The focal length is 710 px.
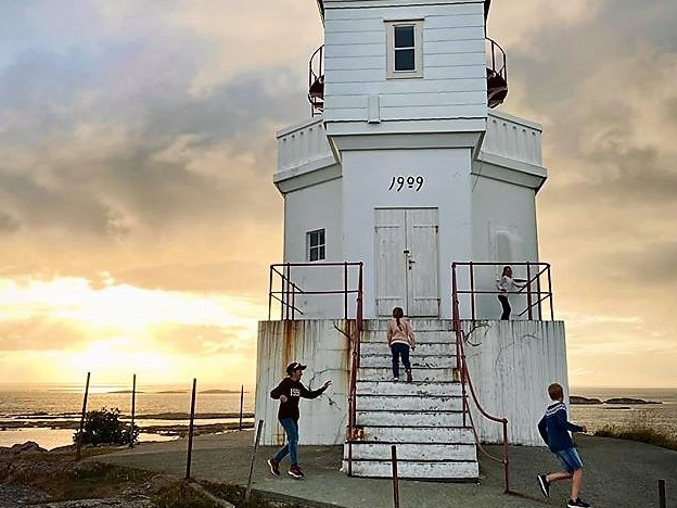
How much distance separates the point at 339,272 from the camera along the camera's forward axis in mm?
16300

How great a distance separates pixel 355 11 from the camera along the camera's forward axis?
15689mm

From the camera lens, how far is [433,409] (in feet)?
35.8

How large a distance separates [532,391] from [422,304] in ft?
9.30

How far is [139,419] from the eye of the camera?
63954 mm

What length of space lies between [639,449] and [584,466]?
9.39 ft

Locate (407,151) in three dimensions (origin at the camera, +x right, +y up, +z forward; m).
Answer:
(1.46, 2.17, 15.08)

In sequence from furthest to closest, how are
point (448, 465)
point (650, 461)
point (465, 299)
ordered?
point (465, 299) > point (650, 461) > point (448, 465)

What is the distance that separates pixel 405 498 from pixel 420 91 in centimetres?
917

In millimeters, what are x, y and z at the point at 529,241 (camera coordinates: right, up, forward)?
(4797, 313, 17872)

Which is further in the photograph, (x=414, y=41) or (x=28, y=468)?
(x=414, y=41)

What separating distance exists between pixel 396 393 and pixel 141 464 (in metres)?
4.12

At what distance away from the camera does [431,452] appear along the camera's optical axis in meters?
9.85

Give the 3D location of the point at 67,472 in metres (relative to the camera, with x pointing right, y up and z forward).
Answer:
(-4.04, -3.26, 10.63)

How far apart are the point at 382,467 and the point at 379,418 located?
3.42 ft

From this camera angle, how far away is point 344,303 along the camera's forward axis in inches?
604

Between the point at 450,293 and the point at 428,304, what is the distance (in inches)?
20.3

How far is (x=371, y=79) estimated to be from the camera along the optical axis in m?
15.2

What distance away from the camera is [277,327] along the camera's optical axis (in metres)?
13.4

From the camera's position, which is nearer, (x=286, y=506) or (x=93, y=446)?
(x=286, y=506)

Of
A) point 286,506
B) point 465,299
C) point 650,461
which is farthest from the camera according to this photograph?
point 465,299

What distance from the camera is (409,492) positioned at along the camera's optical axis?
29.0ft

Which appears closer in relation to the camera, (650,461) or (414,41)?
(650,461)
